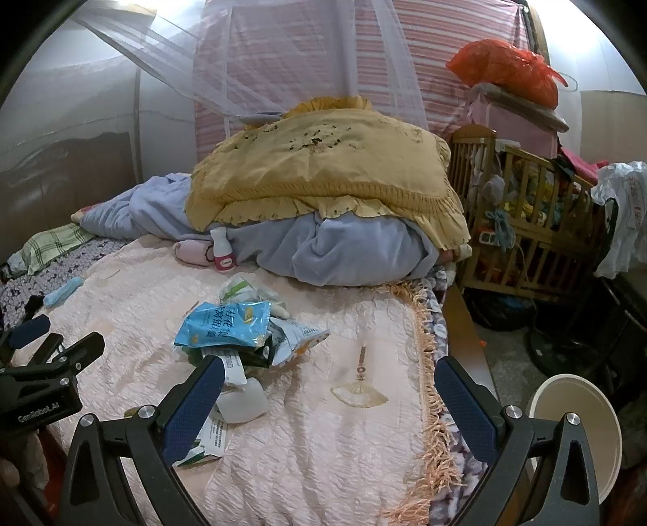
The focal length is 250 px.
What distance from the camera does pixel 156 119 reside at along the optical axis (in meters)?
1.368

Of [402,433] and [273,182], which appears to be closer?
[402,433]

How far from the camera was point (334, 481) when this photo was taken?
0.613 feet

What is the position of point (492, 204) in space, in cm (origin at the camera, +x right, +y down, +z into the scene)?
(63.9, -30.8, 76.2)

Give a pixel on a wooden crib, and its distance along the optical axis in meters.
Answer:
(529, 226), 0.748 meters

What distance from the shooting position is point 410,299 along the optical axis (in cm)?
42.6

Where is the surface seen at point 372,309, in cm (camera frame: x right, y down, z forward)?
(8.0, 4.1, 42.1)

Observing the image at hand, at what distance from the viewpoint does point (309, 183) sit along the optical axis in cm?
45.5

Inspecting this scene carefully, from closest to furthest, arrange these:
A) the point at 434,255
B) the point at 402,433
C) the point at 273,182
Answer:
the point at 402,433 < the point at 434,255 < the point at 273,182

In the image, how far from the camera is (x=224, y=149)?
0.577 m

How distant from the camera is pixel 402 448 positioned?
8.53 inches

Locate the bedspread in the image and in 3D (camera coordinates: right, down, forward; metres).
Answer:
(343, 445), at (0.019, 0.169, 0.224)

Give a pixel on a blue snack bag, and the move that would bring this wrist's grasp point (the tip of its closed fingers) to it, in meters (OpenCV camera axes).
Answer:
(224, 323), offset (-0.131, 0.013, 0.172)

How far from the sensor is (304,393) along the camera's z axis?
0.285 metres

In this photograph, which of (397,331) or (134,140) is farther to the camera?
(134,140)

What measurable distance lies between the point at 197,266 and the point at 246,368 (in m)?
0.423

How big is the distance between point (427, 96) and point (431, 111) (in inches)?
4.20

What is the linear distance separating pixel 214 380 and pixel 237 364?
0.193 metres

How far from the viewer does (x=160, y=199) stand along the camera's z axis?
69.4cm

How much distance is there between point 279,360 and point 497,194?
2.973 ft

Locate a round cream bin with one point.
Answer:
(602, 432)
